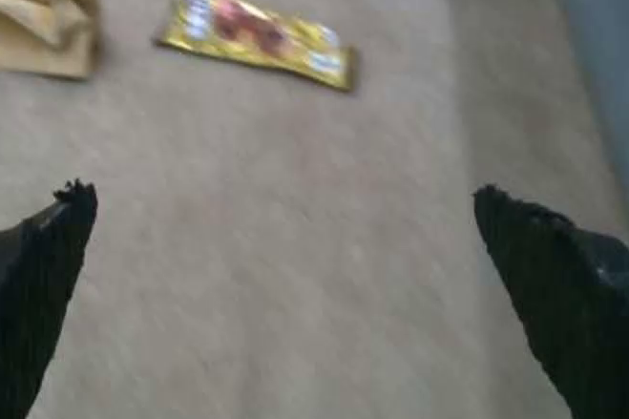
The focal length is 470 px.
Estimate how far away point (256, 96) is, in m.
0.444
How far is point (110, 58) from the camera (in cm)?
47.4
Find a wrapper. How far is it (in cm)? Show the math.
Location: (259, 40)
Edge pixels: (171, 12), (352, 63)
Span in the image = √((352 - 171)² + (63 - 12)²) = 188 px
Actual span ≈ 19.6 cm
Distance from the camera = focal length · actual span / span in the image = 470 · 19.6 / 188 = 49.0 cm
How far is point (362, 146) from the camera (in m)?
0.411
